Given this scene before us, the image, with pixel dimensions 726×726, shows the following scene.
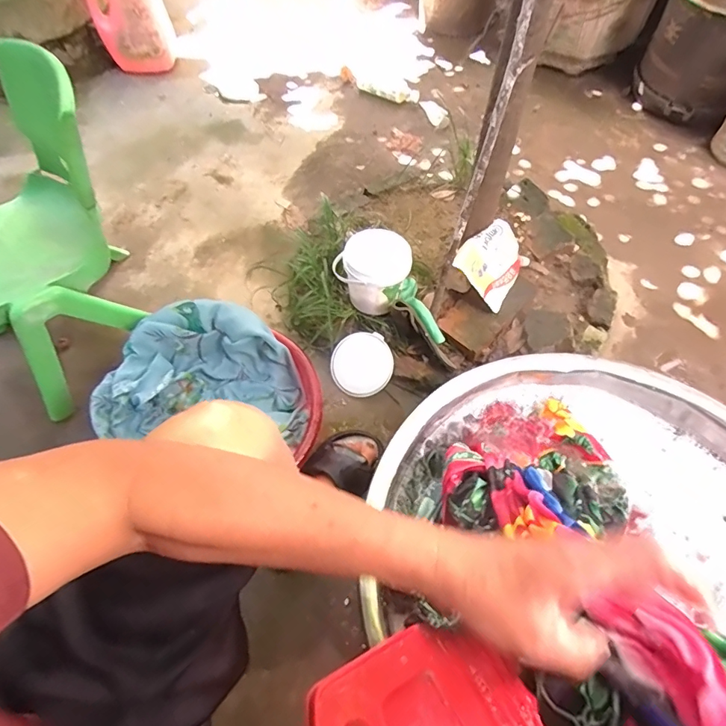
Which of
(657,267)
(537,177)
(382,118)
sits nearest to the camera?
(657,267)

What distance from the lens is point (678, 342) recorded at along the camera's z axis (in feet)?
3.20

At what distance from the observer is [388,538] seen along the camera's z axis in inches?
11.42

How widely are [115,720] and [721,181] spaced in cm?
160.5

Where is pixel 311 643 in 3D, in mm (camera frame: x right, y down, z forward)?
(-75, 406, 668)

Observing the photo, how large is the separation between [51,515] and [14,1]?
1.85 meters

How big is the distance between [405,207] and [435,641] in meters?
0.94

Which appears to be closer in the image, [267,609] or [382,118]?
[267,609]

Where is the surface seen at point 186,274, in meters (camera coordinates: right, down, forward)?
(-0.405, -0.203, 1.060)

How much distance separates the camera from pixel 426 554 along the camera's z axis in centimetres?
28.4

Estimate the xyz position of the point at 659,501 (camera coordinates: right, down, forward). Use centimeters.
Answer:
(43.2, 20.2, 67.5)

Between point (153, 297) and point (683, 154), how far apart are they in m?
1.43

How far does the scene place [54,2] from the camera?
1.59 meters

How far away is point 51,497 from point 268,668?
55.6 cm

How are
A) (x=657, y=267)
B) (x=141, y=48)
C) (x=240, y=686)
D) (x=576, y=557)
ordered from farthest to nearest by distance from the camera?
(x=141, y=48), (x=657, y=267), (x=240, y=686), (x=576, y=557)

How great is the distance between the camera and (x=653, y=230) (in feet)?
3.76

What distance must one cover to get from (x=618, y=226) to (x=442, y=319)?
0.58m

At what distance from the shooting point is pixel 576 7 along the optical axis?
128.8 centimetres

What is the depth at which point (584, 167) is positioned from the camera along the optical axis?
1.27 meters

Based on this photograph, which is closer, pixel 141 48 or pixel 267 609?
pixel 267 609

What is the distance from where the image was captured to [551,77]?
58.53 inches
